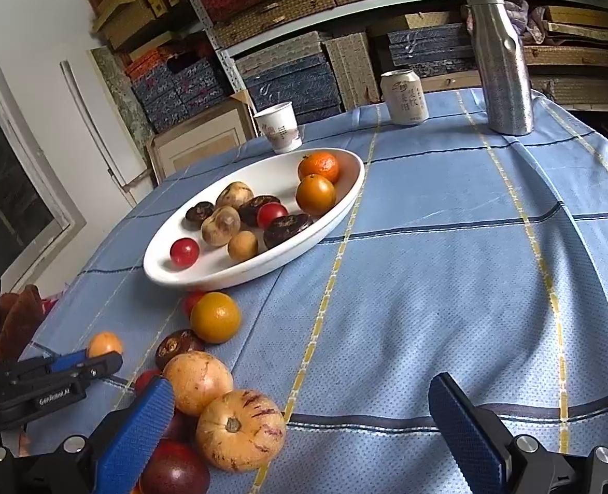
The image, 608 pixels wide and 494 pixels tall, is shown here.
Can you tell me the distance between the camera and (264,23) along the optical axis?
1107 millimetres

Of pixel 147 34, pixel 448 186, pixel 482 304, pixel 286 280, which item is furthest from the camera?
pixel 147 34

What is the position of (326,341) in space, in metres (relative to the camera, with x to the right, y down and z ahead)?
(0.015, 0.060, 0.195)

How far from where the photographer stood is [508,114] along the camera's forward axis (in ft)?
1.096

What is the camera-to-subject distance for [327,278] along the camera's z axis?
0.800ft

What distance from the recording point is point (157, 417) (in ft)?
0.295

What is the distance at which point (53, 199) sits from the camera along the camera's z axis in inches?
45.69

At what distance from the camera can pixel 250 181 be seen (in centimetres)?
43.5

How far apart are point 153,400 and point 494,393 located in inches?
5.77

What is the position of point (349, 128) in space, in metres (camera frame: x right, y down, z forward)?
(0.082, -0.219, 0.557)

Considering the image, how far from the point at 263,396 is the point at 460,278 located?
14.6 cm

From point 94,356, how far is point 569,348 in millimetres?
352

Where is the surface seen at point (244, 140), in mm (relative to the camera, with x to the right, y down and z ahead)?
(-266, -493, 1391)

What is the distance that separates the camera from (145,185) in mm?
1598

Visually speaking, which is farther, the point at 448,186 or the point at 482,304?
the point at 448,186

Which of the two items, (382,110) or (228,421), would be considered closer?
(228,421)

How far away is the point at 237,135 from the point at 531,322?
56.08 inches

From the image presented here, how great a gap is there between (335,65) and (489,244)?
1279 mm

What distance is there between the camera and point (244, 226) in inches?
13.59

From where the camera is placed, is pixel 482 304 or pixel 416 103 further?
pixel 416 103

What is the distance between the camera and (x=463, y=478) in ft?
0.314

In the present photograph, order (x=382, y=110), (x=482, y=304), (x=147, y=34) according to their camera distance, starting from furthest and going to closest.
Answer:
(x=147, y=34)
(x=382, y=110)
(x=482, y=304)

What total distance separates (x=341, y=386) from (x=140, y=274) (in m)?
0.326
